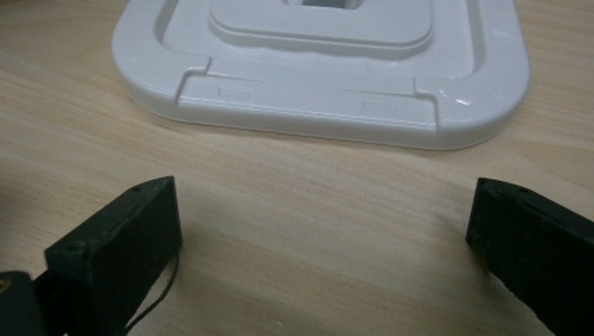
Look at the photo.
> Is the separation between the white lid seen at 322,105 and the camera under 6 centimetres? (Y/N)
N.
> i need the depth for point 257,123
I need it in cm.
11.6 centimetres or so.
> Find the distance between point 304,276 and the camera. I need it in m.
It's roughly 0.094 metres from the lens.
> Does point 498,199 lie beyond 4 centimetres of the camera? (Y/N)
Y.
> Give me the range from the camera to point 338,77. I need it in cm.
Point 338,77 sits about 12.1 centimetres away.
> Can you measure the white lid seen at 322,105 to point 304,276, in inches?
Roughly 2.3 inches.
